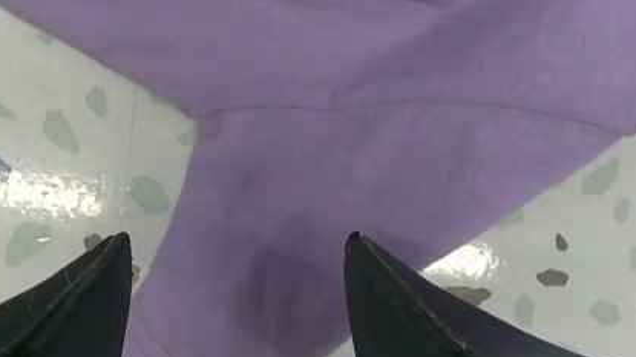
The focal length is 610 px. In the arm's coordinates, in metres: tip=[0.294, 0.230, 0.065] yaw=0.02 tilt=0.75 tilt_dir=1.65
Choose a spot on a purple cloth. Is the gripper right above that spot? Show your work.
Purple cloth: at (408, 8)
Where the gripper would land: (246, 216)
Gap right in the picture: about 0.050 m
Gap up in the picture: about 0.065 m
Picture right, in the arm's axes = (cos(yaw), sin(yaw)) = (cos(0.02), sin(0.02)) = (1.000, 0.020)
Picture up, in the arm's axes = (-sin(yaw), cos(yaw)) = (-0.020, 1.000)
Move = gap right * picture right + gap up * picture up = 0.050 * (1.000, 0.020) + 0.065 * (-0.020, 1.000) = (0.049, 0.066) m
Target = tip + move = (0.294, 0.230) + (0.049, 0.066) = (0.343, 0.296) m
Length of the move = sqrt(0.049^2 + 0.066^2) = 0.082 m
Lined up (within 0.02 m)? 0.082 >= 0.02, so no
